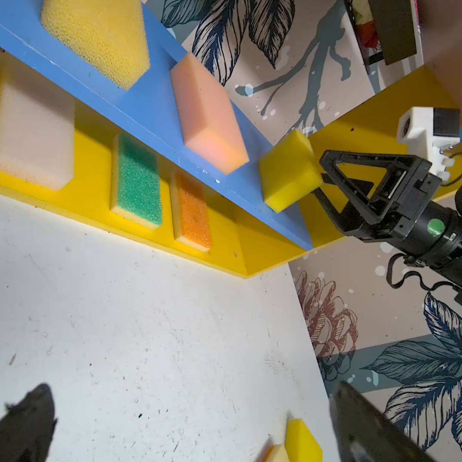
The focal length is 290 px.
Question: The white sponge located at (x=31, y=152) — how far ahead of the fingertips along the approach axis (m)? Leave out the unit.
Answer: 0.208

Question: The yellow sponge located at (x=91, y=11) — how far ahead of the fingertips along the approach axis (m)? Leave out the unit.
Answer: 0.164

Question: The green sponge located at (x=137, y=185) — how far ahead of the fingertips along the approach axis (m)? Leave out the unit.
Answer: 0.300

Question: The orange sponge located at (x=211, y=133) — how far ahead of the fingertips along the approach axis (m)? Leave out the unit.
Answer: 0.211

Question: Which way must you shift to be aligned with the yellow sponge located at (x=91, y=11): left or right?
Answer: left

